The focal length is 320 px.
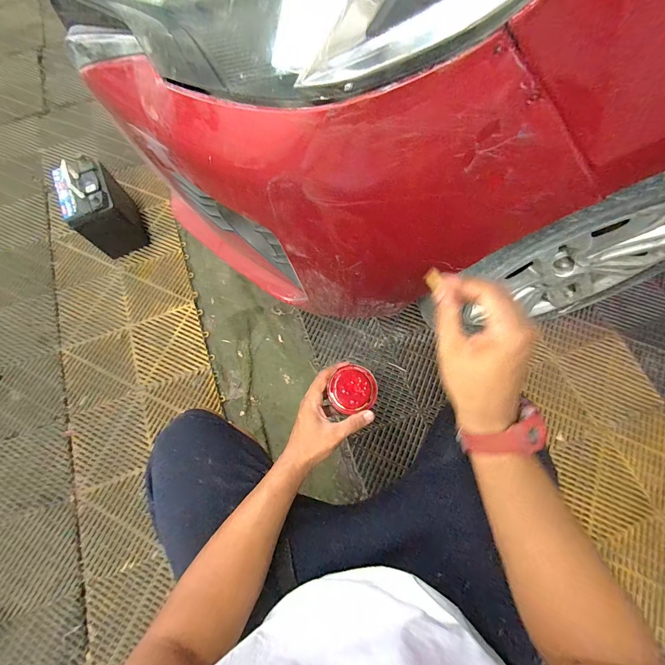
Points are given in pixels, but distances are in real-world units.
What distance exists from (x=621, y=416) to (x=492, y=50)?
970mm

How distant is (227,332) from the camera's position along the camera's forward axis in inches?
36.59

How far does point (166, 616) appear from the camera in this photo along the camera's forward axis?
34.3 cm

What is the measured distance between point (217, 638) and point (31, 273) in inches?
46.67

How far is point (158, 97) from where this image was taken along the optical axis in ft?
1.136

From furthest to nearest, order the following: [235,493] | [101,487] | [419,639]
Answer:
[101,487] > [235,493] > [419,639]

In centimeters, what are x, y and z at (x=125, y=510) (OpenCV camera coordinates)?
(-50.1, 42.9, 78.1)

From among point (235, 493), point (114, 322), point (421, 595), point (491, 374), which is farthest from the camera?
point (114, 322)

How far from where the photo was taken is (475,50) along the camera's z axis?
22.8cm

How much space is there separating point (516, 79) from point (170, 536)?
640mm

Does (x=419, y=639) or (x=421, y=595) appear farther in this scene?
(x=421, y=595)

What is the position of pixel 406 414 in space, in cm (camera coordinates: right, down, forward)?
(18.2, 20.5, 82.3)

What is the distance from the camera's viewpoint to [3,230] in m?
1.048

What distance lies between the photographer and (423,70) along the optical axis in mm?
237

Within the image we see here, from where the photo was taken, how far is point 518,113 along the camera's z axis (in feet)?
0.858

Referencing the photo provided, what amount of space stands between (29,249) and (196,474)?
1.018 m

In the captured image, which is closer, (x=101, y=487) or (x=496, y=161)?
(x=496, y=161)

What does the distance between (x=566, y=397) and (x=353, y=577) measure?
72.7 centimetres

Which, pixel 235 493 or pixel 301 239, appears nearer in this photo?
pixel 301 239

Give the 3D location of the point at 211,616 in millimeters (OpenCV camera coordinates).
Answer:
(-130, 303, 352)

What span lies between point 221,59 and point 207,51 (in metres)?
0.017

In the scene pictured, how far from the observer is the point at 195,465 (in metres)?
0.479

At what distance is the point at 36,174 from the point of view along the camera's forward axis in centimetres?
115.5
